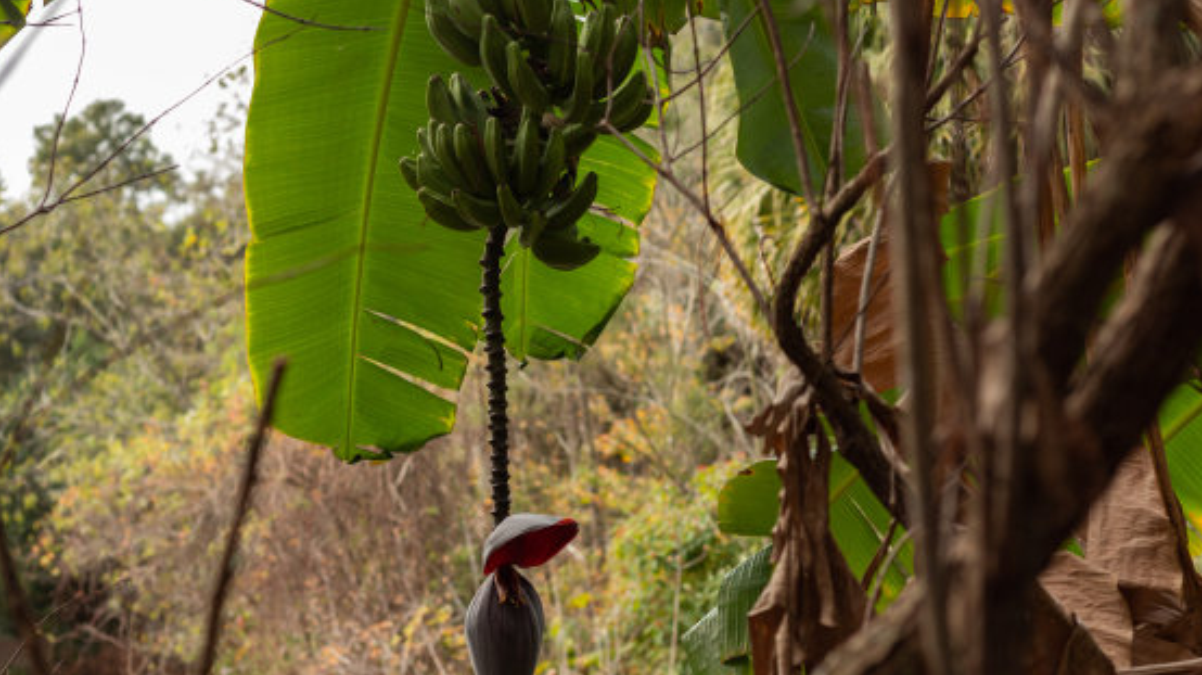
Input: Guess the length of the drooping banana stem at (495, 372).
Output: 0.40m
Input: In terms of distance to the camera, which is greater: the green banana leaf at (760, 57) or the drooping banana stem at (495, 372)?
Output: the green banana leaf
